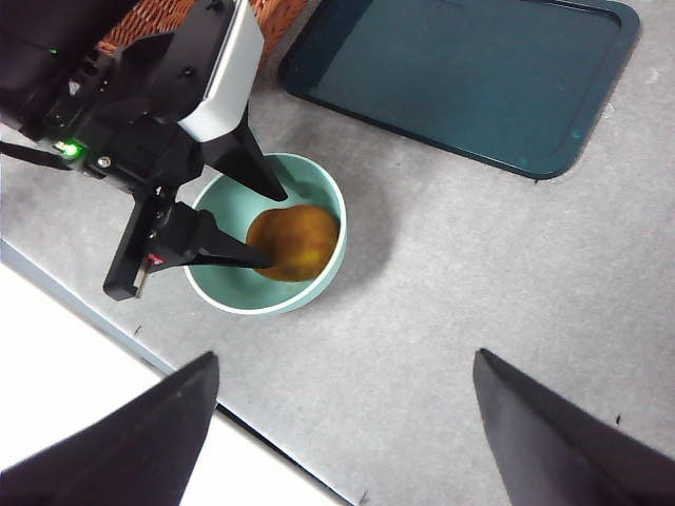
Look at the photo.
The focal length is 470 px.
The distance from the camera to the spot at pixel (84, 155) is 8.9 in.
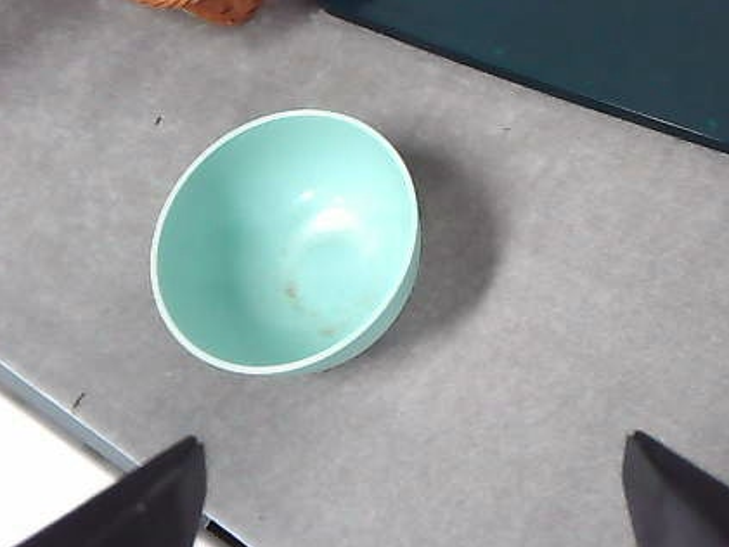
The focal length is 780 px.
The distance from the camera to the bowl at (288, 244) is 15.2 in.
